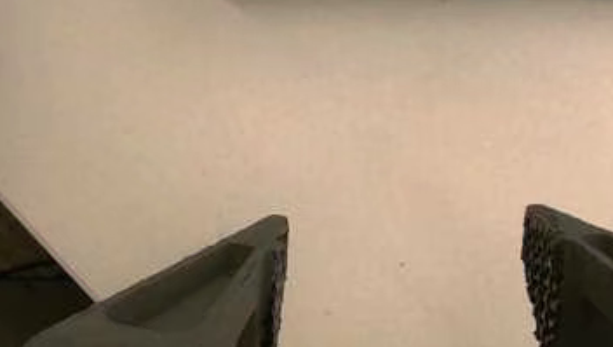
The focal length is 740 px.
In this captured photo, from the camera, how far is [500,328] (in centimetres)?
36.4

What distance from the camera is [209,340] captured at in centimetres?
9.0

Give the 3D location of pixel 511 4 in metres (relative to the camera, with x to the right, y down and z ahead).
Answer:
(0.110, -0.091, 0.384)

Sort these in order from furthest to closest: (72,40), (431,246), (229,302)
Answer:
(72,40)
(431,246)
(229,302)

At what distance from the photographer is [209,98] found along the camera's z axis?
409 millimetres

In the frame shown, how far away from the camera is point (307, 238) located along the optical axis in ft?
1.27

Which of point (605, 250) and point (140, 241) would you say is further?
point (140, 241)

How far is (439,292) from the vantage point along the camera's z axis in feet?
1.22

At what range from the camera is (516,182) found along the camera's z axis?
0.37 metres

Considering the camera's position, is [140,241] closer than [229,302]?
No

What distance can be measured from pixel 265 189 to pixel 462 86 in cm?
11.7

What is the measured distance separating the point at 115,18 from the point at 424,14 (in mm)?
175

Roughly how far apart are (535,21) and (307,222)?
160 millimetres

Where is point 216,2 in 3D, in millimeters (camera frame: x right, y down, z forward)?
(-50, -97, 416)

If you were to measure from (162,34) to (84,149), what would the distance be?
0.08 m

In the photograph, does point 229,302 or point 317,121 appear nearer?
point 229,302

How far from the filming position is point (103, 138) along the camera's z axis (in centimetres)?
41.7

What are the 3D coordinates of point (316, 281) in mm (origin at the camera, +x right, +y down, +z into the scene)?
(6, 54, 384)

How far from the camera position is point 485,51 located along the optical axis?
38.4cm

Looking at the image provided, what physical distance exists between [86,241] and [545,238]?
1.068 ft

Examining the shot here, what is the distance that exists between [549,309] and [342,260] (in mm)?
257

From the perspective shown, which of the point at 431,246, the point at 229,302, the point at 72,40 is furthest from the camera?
the point at 72,40

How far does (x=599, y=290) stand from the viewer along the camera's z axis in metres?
0.11
